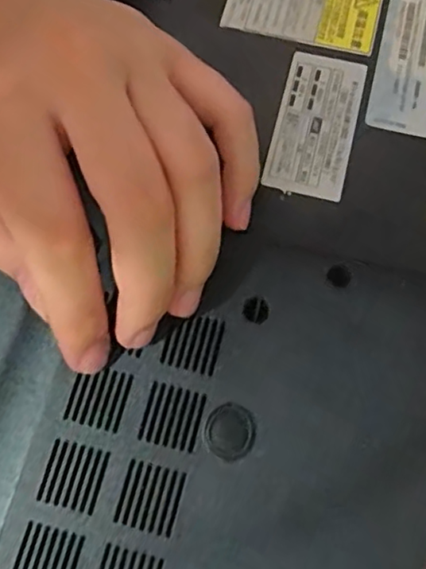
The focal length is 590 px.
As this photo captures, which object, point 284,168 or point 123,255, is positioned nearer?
point 123,255

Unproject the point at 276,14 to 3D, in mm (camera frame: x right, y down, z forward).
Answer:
(22, -96, 197)

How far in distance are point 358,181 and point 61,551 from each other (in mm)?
130

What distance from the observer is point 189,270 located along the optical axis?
0.17 meters

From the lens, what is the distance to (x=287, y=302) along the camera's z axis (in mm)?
182

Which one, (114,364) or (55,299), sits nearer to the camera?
(55,299)

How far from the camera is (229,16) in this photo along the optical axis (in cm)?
19.9

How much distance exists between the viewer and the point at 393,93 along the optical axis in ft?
0.62

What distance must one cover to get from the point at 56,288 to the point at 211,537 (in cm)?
7.7

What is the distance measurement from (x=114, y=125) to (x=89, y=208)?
0.02 m

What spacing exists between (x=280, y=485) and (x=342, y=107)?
4.48 inches

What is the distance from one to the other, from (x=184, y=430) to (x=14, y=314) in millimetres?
63

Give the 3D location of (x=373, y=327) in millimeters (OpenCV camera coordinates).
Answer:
(47, 12, 178)

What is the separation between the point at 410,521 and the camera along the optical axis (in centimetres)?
17.2

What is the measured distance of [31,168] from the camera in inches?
5.93

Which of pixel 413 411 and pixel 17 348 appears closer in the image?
pixel 413 411

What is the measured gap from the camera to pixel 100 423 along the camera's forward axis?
18.4cm

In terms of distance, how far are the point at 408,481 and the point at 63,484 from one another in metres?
0.09

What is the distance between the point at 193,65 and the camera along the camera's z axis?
17.2 centimetres

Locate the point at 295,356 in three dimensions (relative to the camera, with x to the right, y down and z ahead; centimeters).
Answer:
(2.4, 2.0, 18.2)

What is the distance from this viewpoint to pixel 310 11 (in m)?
0.20
